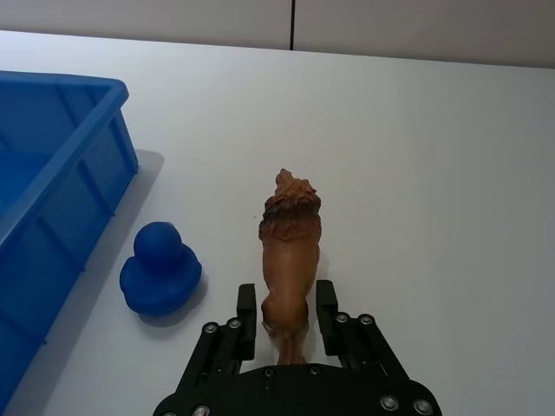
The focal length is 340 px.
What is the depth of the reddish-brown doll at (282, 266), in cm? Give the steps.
Actual span ≈ 2.7 cm
Opposite edges: (263, 266), (317, 266)
Apparent span = 317 - 263 = 54 px
Distance = focal length × actual span / apparent span = 340 × 2.7 / 54 = 17.0 cm
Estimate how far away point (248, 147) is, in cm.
30.9
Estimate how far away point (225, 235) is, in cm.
24.3
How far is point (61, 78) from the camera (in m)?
0.246
